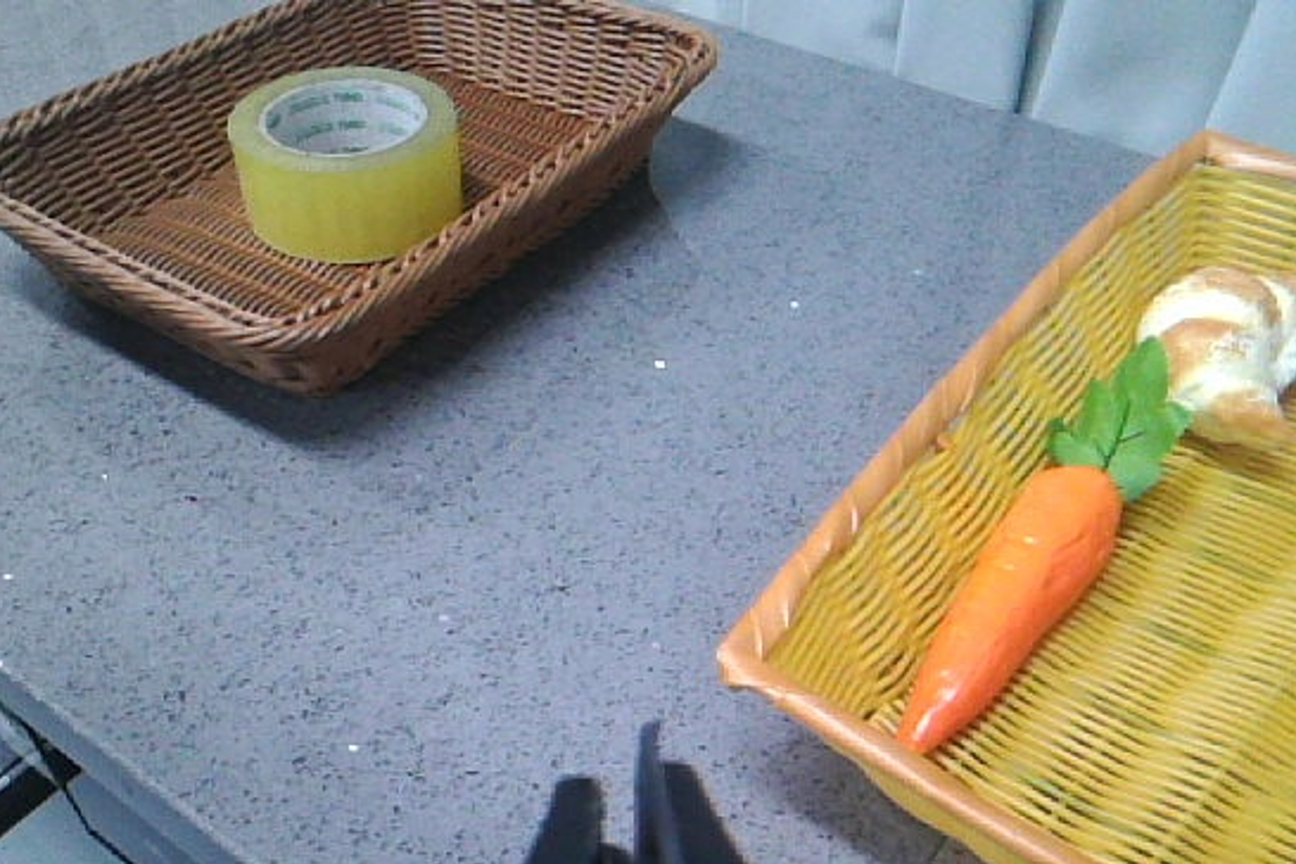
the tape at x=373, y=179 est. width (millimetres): 105
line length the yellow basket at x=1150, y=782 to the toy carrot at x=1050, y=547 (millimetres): 83
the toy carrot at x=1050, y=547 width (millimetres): 38
